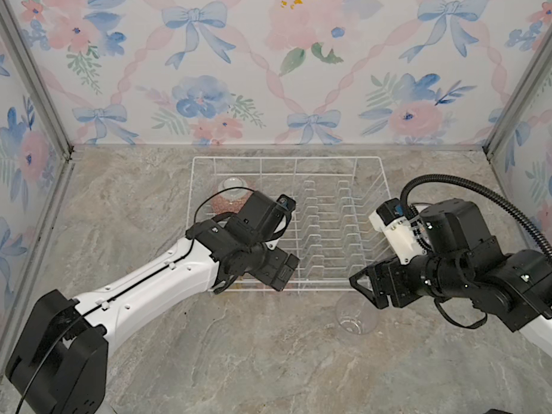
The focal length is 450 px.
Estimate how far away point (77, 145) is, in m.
1.254
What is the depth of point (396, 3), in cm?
95.7
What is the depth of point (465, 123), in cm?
120.8
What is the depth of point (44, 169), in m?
1.180
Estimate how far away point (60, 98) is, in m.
1.138
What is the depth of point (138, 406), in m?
0.815
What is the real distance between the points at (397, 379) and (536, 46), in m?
0.807
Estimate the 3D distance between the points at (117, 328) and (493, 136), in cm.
113.8
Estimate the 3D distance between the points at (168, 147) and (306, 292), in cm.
56.1
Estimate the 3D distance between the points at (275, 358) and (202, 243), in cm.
39.9
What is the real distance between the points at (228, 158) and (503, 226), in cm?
70.6
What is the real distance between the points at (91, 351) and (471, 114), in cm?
111.4
